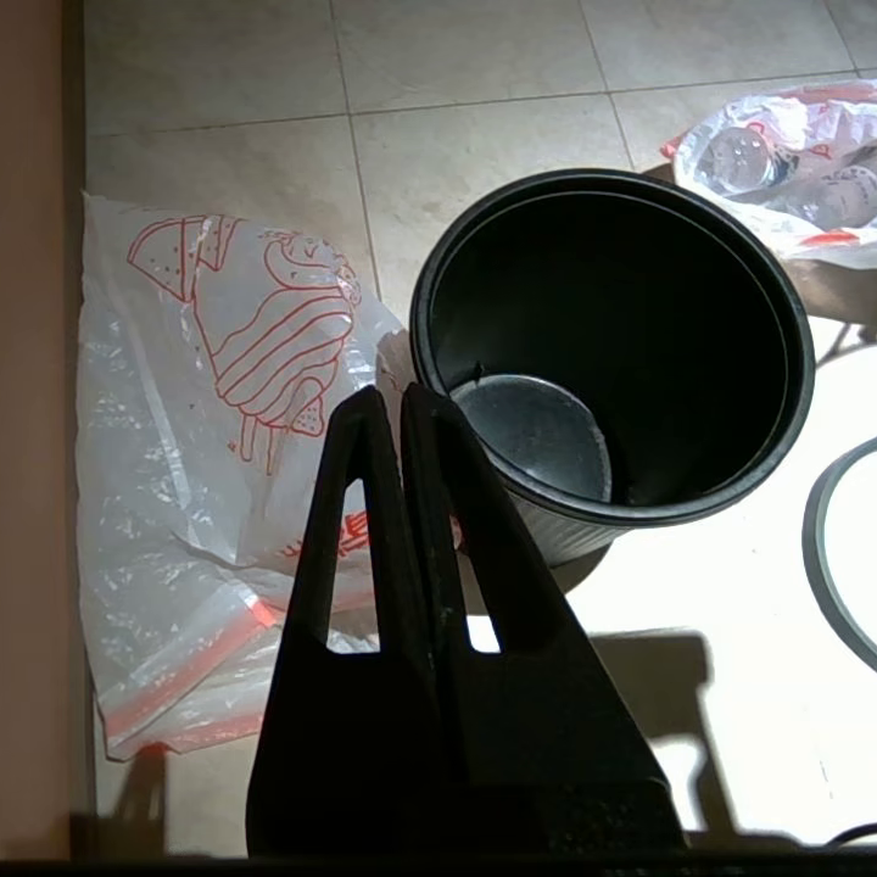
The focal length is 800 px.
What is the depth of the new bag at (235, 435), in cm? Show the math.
Physical size ~ 42.1 cm
Edge pixels: (221, 742), (245, 220)
Size in the image = sqrt((245 - 221)**2 + (742 - 220)**2) = 523 px
Depth = focal length * physical size / size in the image = 800 * 42.1 / 523 = 64.4 cm
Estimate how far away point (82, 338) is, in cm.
68.8
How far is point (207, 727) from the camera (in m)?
0.620
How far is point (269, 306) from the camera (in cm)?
62.3
